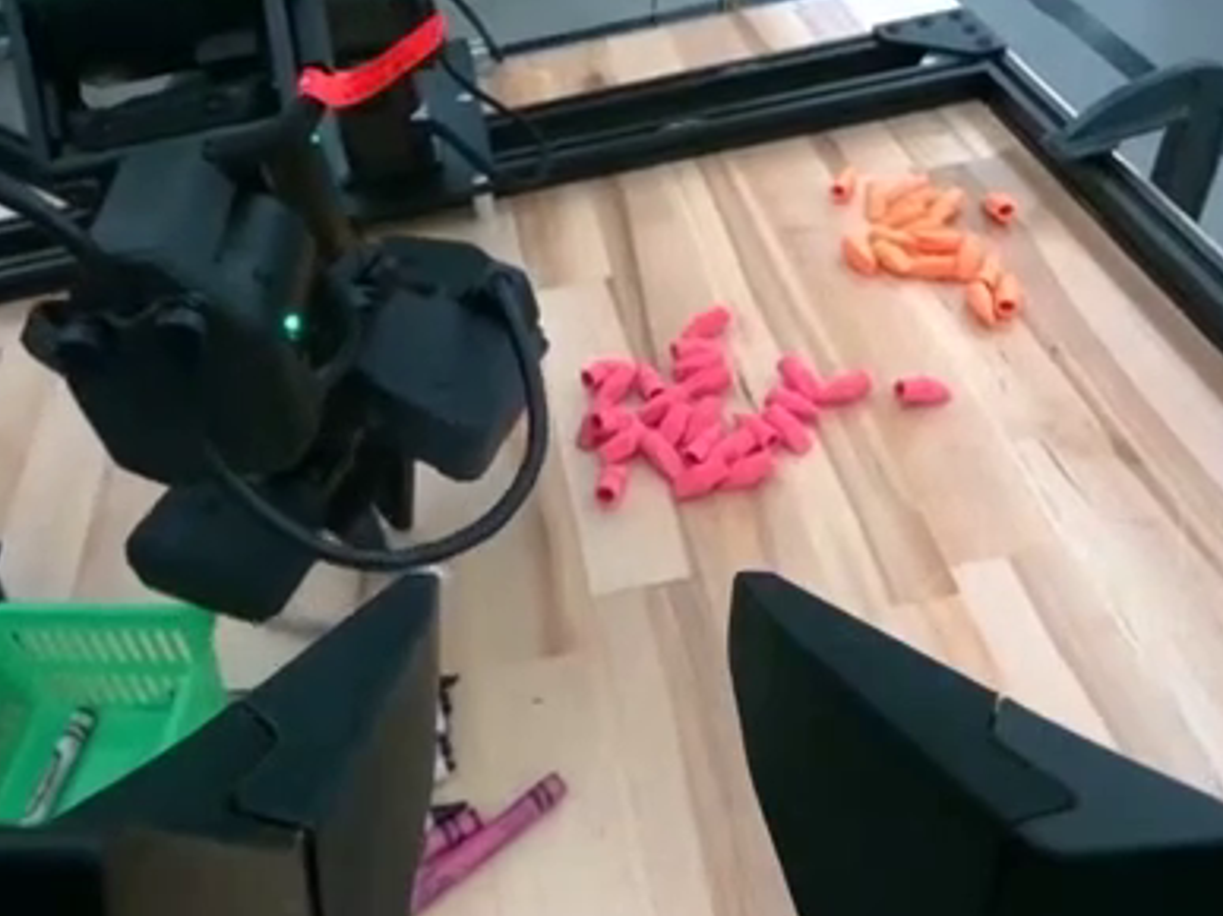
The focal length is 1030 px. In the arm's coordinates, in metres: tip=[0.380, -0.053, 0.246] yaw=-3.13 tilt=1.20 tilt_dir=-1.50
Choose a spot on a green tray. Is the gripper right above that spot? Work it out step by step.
Green tray: pixel (33, 661)
Going straight down, the gripper lands: below the picture
Gap right in the picture ≈ -0.231 m
Gap up in the picture ≈ 0.171 m
Picture right, in the arm's axes = (cos(yaw), sin(yaw)) = (cos(-3.13), sin(-3.13)) = (-1.000, -0.012)
Picture up, in the arm's axes = (-sin(yaw), cos(yaw)) = (0.012, -1.000)
Move = gap right × picture right + gap up × picture up = -0.231 × (-1.000, -0.012) + 0.171 × (0.012, -1.000) = (0.233, -0.168) m
New position = tip + move = (0.380, -0.053) + (0.233, -0.168) = (0.613, -0.221) m
Length of the move = √(0.233² + (-0.168)²) = 0.287 m
Lined up (within 0.02 m)? 0.287 ≥ 0.02, so no
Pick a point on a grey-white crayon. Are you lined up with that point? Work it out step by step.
Grey-white crayon: pixel (80, 724)
Going straight down, the gripper lands: below the picture
Gap right in the picture ≈ -0.217 m
Gap up in the picture ≈ 0.156 m
Picture right, in the arm's axes = (cos(yaw), sin(yaw)) = (cos(-3.13), sin(-3.13)) = (-1.000, -0.012)
Picture up, in the arm's axes = (-sin(yaw), cos(yaw)) = (0.012, -1.000)
Move = gap right × picture right + gap up × picture up = -0.217 × (-1.000, -0.012) + 0.156 × (0.012, -1.000) = (0.219, -0.153) m
New position = tip + move = (0.380, -0.053) + (0.219, -0.153) = (0.599, -0.206) m
Length of the move = √(0.219² + (-0.153)²) = 0.267 m
Lined up (within 0.02 m)? 0.267 ≥ 0.02, so no
